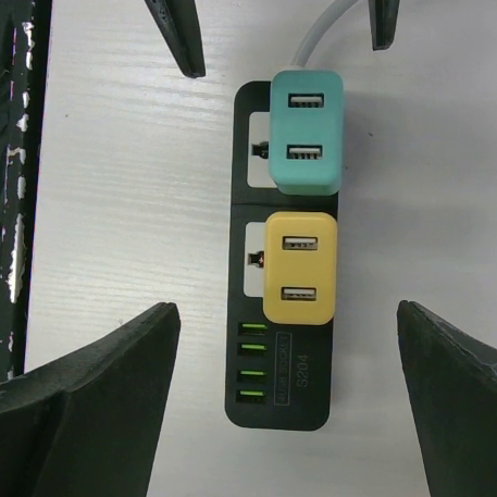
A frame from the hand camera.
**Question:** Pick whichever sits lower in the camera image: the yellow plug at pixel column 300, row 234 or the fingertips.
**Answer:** The fingertips.

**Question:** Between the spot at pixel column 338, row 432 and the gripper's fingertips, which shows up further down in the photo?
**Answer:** The spot at pixel column 338, row 432.

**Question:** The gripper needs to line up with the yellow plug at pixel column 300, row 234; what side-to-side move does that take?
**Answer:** Right: 0.2 inches.

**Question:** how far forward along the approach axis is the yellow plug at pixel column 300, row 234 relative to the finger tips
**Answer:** Roughly 1.2 inches.

